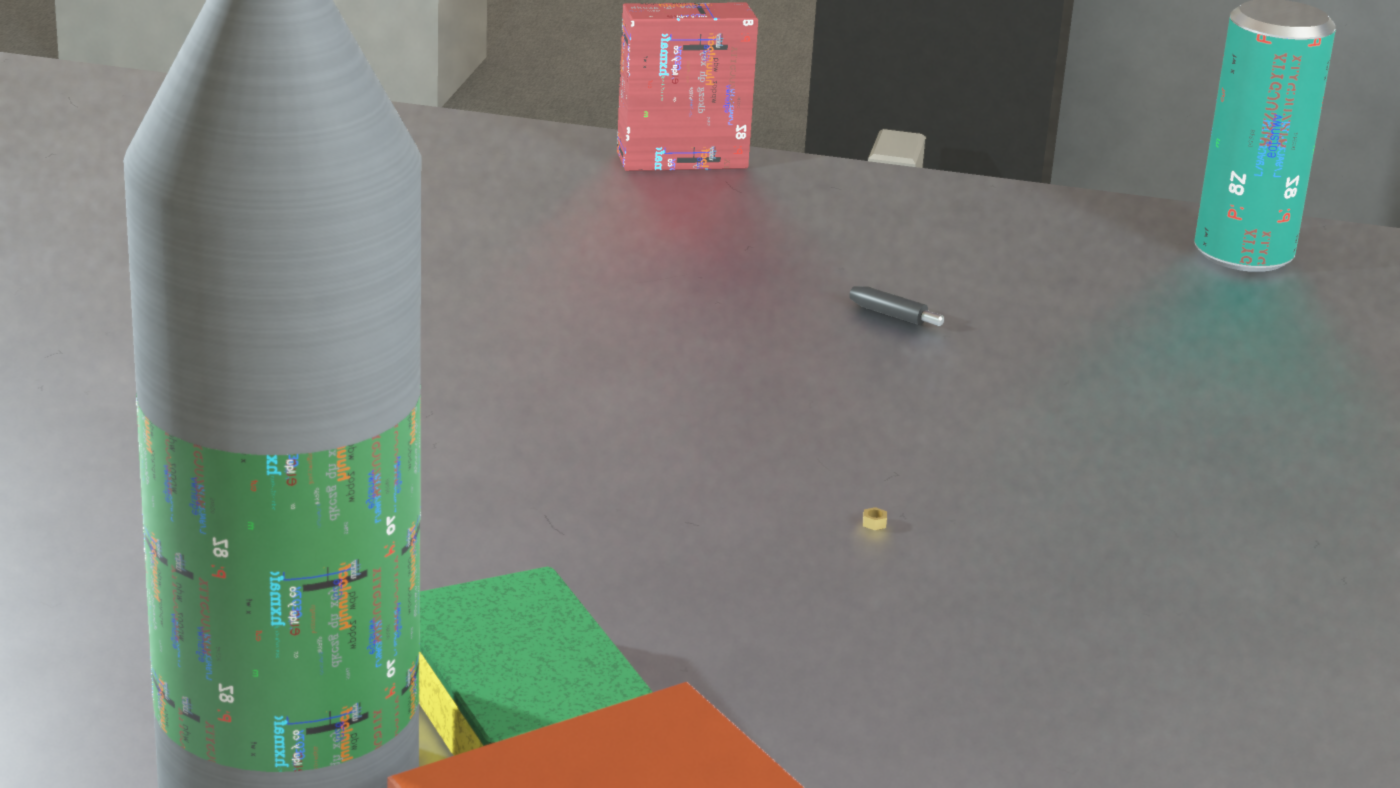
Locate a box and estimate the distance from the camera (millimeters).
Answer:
(686, 86), 1351 millimeters

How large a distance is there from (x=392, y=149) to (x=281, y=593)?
14.2 cm

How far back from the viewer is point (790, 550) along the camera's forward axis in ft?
3.300

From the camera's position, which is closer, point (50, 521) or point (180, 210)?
point (180, 210)

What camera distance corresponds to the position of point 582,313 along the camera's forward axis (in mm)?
1199

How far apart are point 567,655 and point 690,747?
0.412 ft

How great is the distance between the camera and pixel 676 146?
136.6 cm

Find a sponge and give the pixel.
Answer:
[514, 659]

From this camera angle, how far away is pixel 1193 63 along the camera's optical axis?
3315 millimetres

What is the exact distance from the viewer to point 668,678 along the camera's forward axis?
3.008ft

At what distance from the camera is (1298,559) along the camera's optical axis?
102.2 cm

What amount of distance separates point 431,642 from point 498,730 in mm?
59

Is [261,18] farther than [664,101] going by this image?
No

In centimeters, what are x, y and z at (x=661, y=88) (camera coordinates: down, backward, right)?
(-16.8, -134.9, -2.1)

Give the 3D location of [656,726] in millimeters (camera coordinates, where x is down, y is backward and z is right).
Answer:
(104, -766, -14)

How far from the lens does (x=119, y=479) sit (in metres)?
1.028

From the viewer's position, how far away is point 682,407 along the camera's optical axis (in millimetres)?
1115

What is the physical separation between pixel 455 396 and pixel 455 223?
19.9 cm

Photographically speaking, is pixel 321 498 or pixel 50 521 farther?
pixel 50 521
